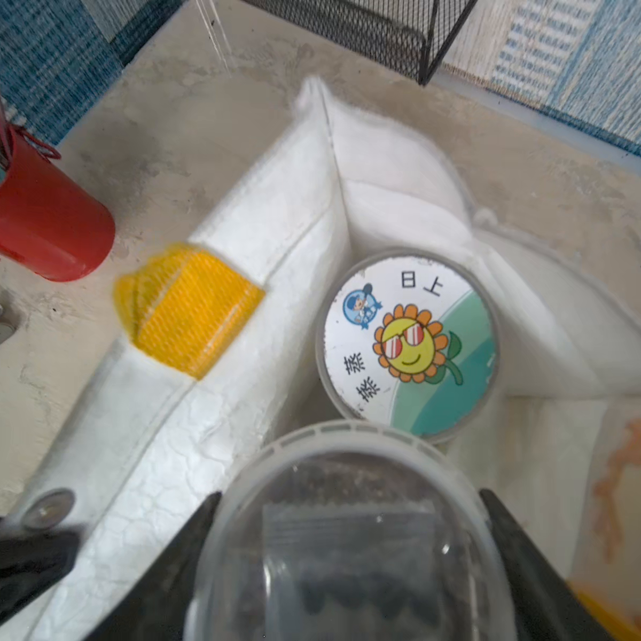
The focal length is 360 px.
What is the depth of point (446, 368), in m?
0.156
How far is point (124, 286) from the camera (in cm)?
11.7
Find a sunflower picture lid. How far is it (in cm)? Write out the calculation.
Location: (406, 345)
Edge pixels: (324, 316), (497, 366)
Span in the image = sqrt((497 - 324)**2 + (366 - 316)**2) = 180 px
True span ~ 7.8 cm
Depth = focal length * true span / span in the image = 360 * 7.8 / 180 = 15.6 cm
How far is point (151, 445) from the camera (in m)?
0.134
